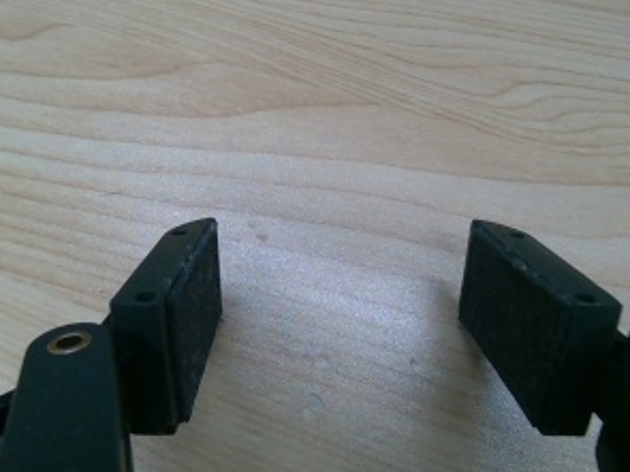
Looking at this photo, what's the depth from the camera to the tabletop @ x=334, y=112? 13.7 centimetres
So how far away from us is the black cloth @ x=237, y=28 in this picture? I don't see any black cloth in this image.
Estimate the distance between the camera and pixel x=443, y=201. 12.2 centimetres
